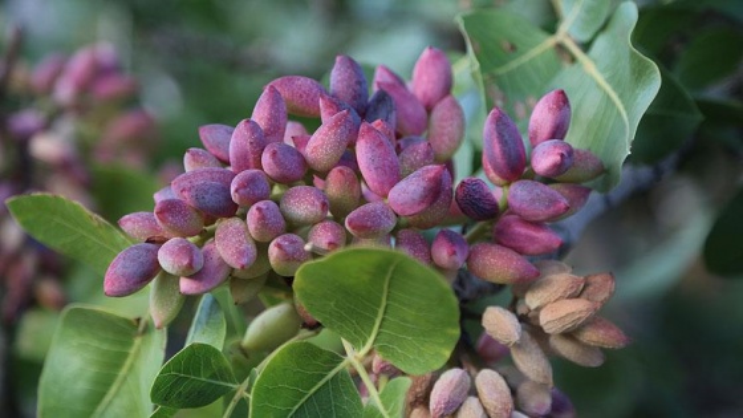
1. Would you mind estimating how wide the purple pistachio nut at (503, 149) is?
0.4 in
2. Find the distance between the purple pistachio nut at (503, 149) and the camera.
16.3 in
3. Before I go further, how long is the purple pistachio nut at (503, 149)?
0.8 in
